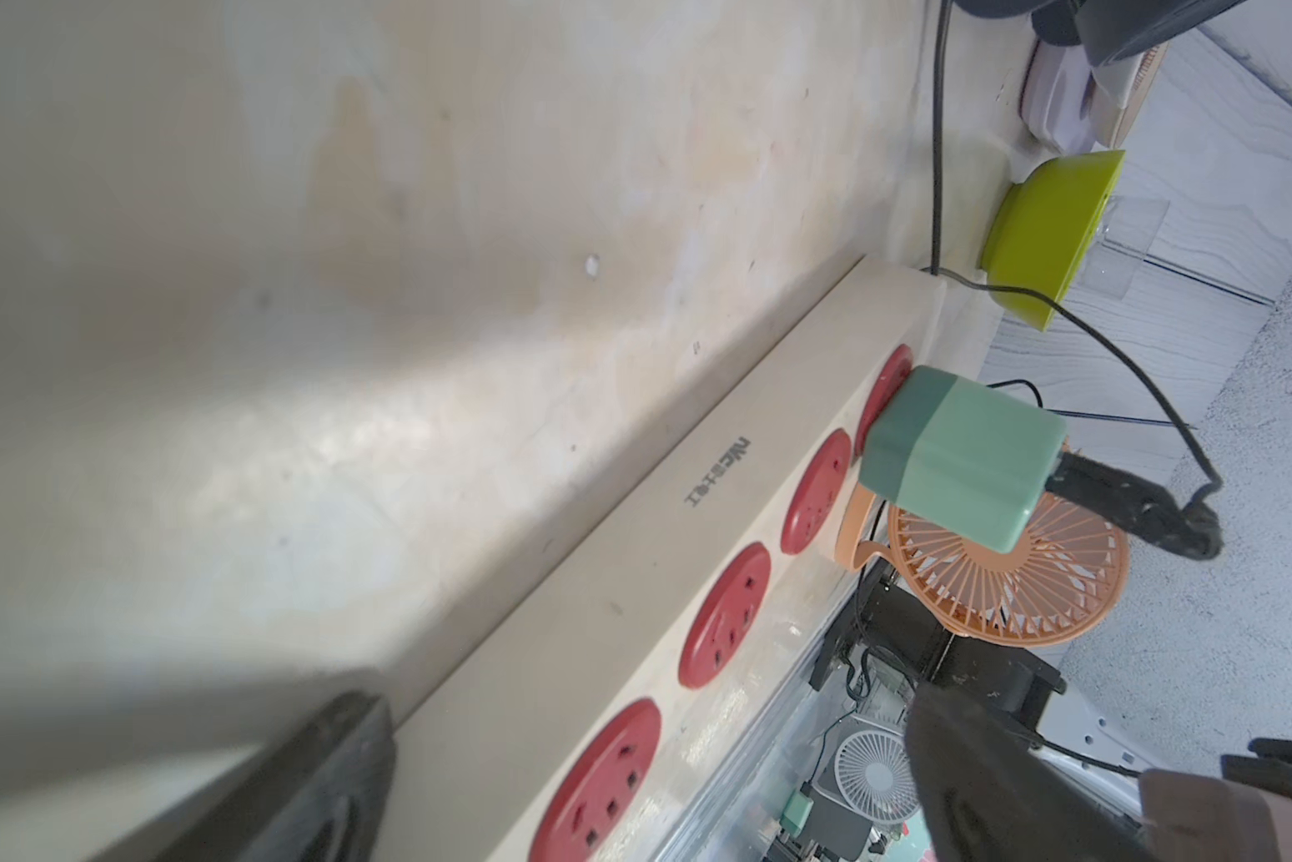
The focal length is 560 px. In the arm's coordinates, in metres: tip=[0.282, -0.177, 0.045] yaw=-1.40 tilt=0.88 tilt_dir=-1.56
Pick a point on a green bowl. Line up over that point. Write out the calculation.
Green bowl: at (1049, 217)
Going straight down, the gripper lands at: (595, 672)
Error right in the image ≈ 0.383 m
Error up in the image ≈ -0.015 m (as if seen from straight overhead; perspective puts the point's pixel above the landing spot)
Image right, in the arm's axes = (cos(yaw), sin(yaw)) = (cos(-1.40), sin(-1.40)) = (0.170, -0.985)
Image up, in the arm's axes = (-sin(yaw), cos(yaw)) = (0.985, 0.170)
Move = error right * image right + error up * image up = 0.383 * (0.170, -0.985) + (-0.015) * (0.985, 0.170) = (0.050, -0.380) m
Target = tip + move = (0.282, -0.177) + (0.050, -0.380) = (0.332, -0.557) m
Distance to move = sqrt(0.050^2 + (-0.380)^2) = 0.383 m
Lined up to begin with (within 0.02 m)? 0.383 >= 0.02, so no
